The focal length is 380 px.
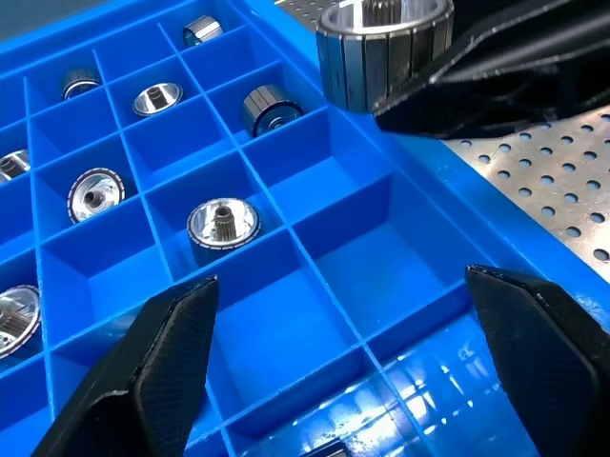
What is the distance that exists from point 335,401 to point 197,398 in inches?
2.82

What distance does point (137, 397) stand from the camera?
60 millimetres

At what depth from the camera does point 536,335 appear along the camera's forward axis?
0.238 ft

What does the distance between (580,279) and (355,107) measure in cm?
8.2

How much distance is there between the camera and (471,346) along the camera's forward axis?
144 millimetres

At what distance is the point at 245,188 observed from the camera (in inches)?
7.98

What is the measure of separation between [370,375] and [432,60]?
10.6 centimetres

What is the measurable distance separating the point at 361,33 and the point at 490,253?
0.080 m

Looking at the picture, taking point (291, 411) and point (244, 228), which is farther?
point (244, 228)

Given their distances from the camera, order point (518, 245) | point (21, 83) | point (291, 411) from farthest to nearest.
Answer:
point (21, 83)
point (291, 411)
point (518, 245)

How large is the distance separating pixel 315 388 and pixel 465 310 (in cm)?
6.7

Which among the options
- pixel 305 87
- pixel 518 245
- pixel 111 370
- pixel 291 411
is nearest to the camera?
pixel 111 370

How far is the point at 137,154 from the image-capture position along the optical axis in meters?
0.211

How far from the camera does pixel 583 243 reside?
184 millimetres

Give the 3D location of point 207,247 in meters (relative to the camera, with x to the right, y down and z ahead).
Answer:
(-0.043, 0.007, 0.169)

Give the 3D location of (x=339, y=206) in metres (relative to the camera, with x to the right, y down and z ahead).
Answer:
(0.015, -0.011, 0.159)

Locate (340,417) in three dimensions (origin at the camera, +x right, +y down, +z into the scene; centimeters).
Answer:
(1.4, 6.9, 13.7)

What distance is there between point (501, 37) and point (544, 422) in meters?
0.077

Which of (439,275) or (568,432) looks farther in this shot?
(439,275)

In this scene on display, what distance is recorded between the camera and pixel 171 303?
0.080 metres

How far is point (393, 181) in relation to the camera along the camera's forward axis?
0.161 m

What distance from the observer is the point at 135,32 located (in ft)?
0.847

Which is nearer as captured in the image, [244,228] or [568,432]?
[568,432]
